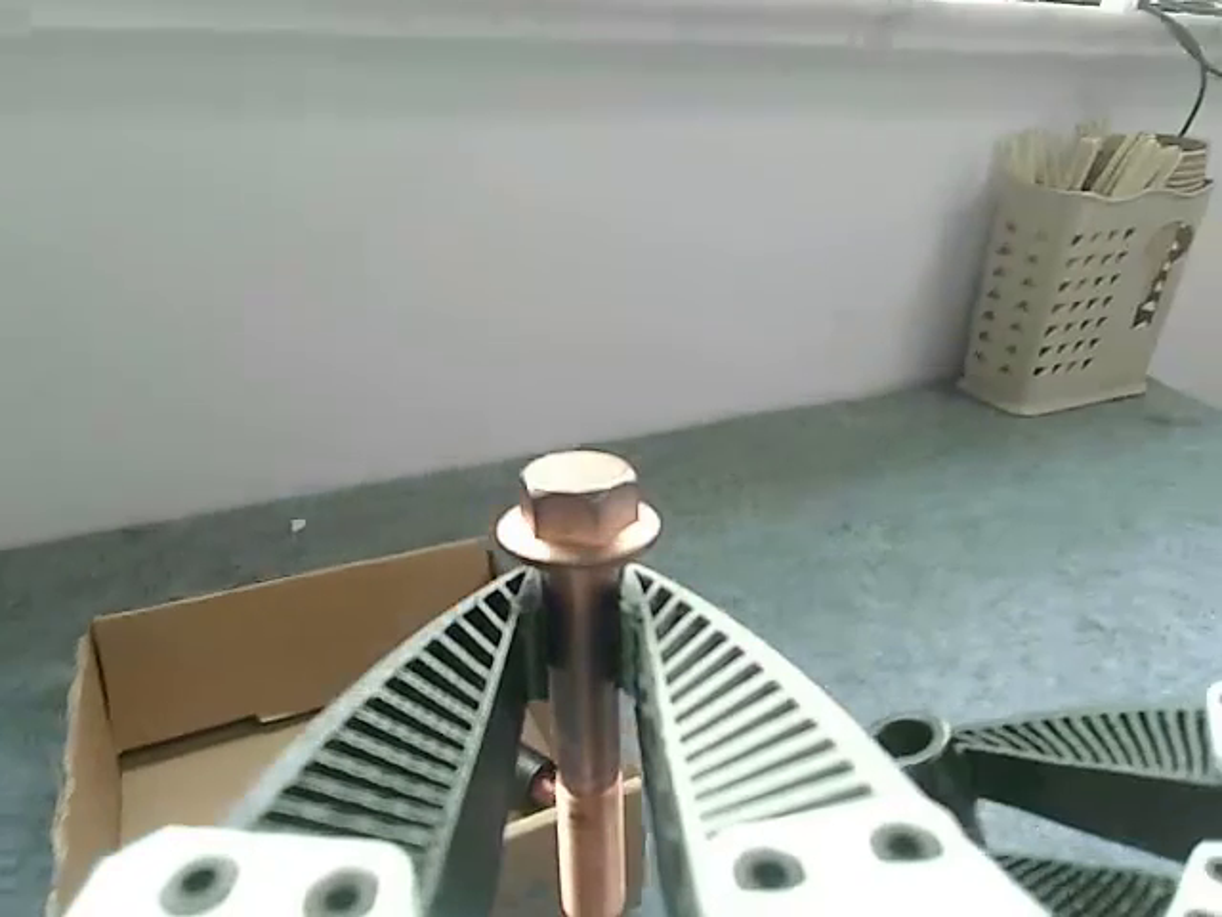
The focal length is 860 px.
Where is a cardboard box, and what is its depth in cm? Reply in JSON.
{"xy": [193, 688], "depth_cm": 32.6}
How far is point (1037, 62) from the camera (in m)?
0.579
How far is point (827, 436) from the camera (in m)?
0.594
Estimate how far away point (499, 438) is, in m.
0.538
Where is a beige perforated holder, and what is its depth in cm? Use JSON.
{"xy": [1083, 268], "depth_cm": 59.7}
